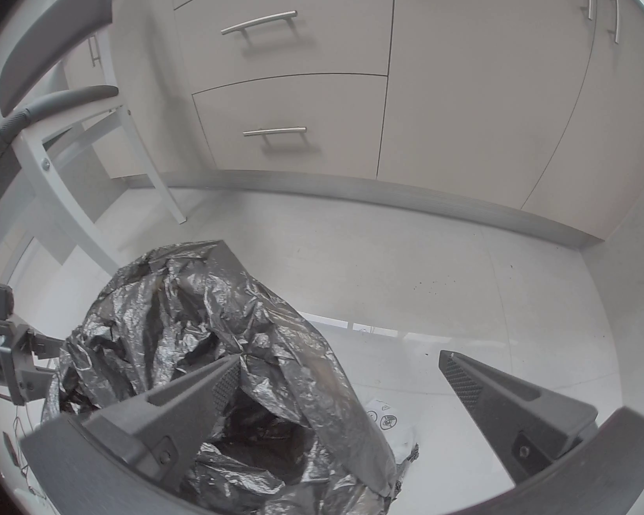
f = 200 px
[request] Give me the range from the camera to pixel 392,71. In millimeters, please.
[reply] 255 mm
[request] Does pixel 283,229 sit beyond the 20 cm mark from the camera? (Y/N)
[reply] Y
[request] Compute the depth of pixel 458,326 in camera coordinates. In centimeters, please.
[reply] 32.7 cm
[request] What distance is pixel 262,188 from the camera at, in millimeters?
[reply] 635 mm
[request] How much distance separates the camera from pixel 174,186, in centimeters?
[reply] 73.9 cm
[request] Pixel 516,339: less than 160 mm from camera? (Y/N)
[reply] N
